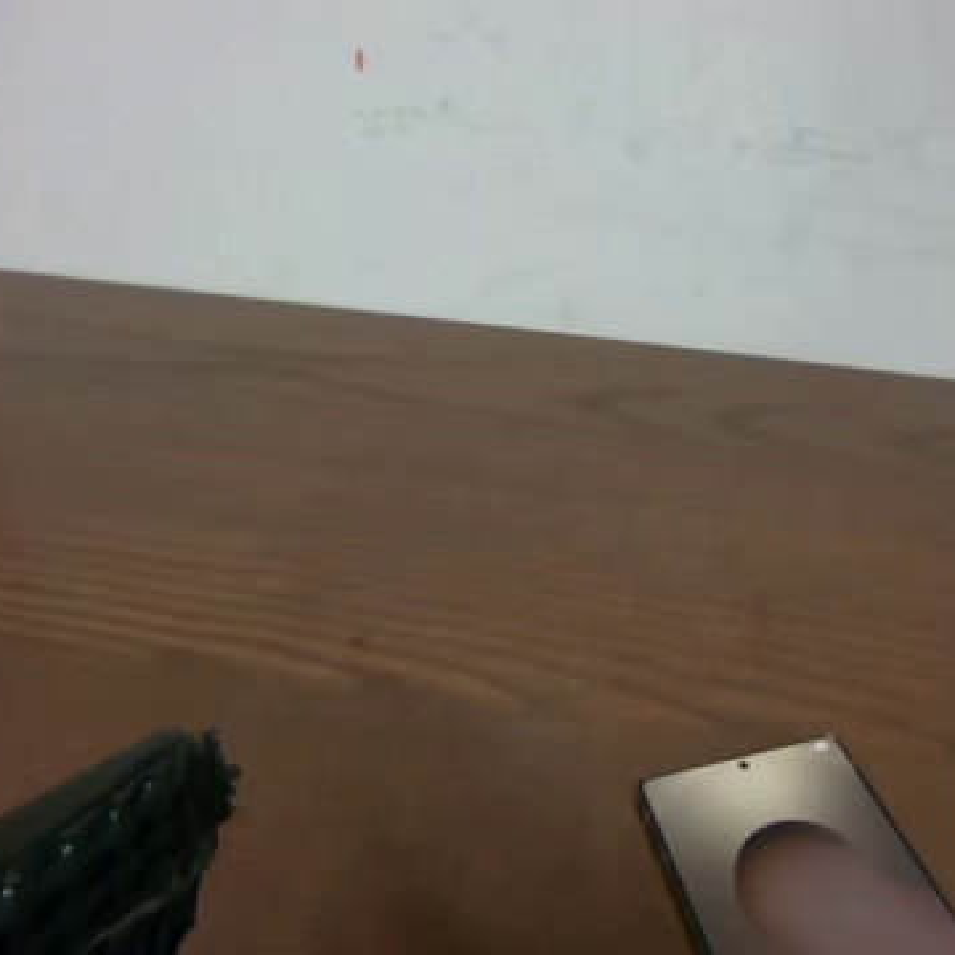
I need to know whether the phone at (799, 879) is less than 0.1m from the hand's fingertips. Yes or no?
no

